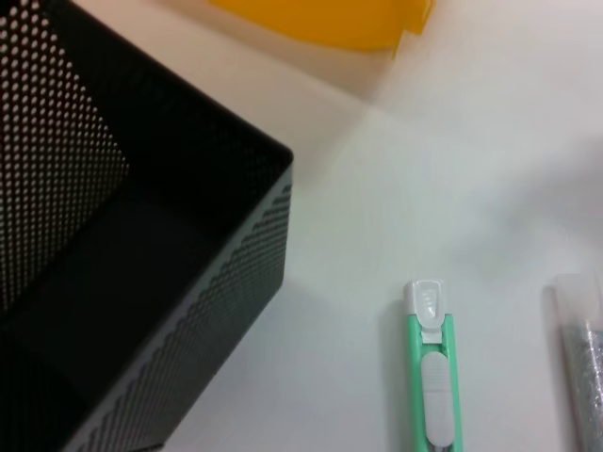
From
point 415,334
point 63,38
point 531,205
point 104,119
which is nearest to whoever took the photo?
point 63,38

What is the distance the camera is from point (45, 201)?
17.7 cm

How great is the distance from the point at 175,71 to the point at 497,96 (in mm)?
135

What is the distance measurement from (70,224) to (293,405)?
0.099m

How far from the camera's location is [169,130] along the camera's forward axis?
0.473 feet

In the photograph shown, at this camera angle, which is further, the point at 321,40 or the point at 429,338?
the point at 321,40

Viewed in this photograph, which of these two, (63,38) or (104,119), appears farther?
(104,119)

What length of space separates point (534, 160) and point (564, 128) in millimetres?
20

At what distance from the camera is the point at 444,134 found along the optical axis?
0.769 ft

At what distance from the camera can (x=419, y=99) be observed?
0.785 ft

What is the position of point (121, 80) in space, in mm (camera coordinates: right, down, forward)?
(-40, -35, 134)

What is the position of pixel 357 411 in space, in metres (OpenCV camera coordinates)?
(0.021, 0.063, 0.197)

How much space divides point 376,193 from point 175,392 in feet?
0.374

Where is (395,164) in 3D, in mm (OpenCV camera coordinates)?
(40, -26, 230)

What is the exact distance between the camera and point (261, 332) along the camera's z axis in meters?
0.205

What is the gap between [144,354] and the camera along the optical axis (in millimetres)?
98

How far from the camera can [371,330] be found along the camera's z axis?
0.677 feet

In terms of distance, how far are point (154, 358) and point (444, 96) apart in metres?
0.180

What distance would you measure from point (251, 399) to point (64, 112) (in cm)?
11.0

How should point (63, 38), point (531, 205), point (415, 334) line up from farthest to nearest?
point (531, 205) → point (415, 334) → point (63, 38)

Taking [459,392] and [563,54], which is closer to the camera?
[459,392]

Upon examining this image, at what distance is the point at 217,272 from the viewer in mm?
107

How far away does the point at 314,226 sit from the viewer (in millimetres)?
220
